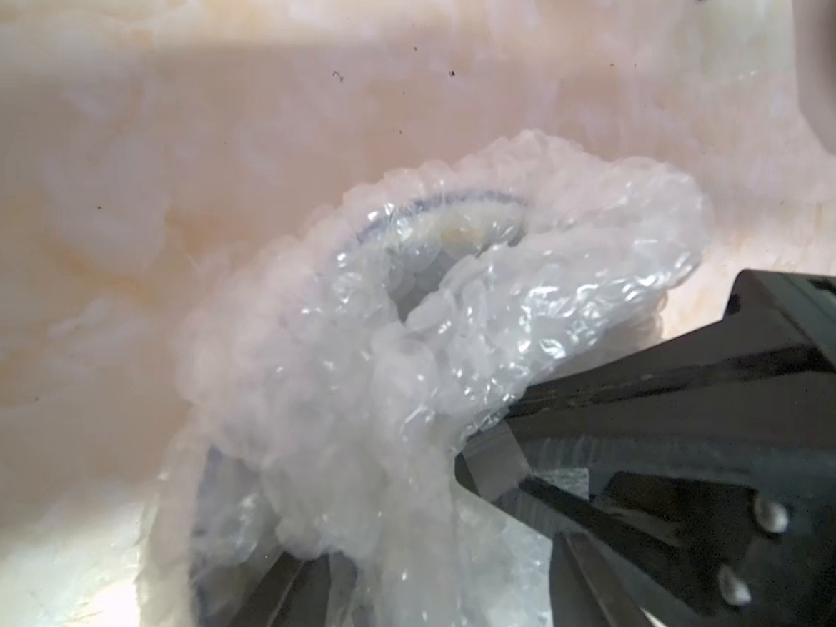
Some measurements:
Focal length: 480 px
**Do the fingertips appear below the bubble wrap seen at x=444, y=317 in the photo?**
yes

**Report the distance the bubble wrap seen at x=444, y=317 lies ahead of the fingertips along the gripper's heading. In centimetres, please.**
about 3 cm

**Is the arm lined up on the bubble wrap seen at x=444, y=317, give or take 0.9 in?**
no

